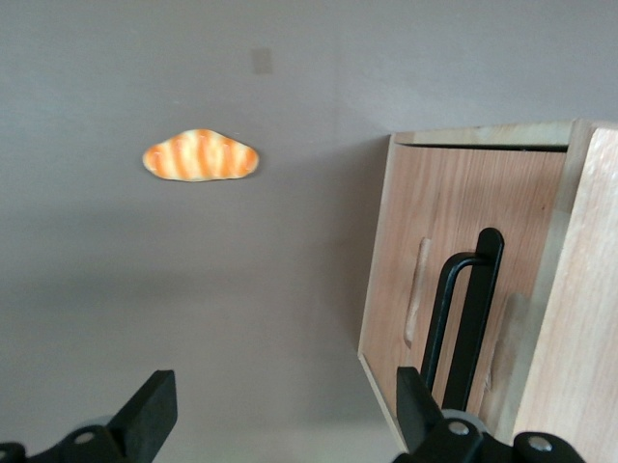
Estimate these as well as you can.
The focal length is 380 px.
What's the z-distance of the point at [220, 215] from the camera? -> Approximately 0.501 meters.
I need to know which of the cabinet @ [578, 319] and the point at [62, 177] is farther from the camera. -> The farther one is the point at [62, 177].
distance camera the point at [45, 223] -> I'd say 0.475 meters.
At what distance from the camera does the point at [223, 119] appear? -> I'd say 0.473 meters.
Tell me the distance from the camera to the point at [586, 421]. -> Around 0.242 meters.
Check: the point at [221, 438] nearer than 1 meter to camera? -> yes
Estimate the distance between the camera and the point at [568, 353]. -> Somewhere near 0.227 meters.
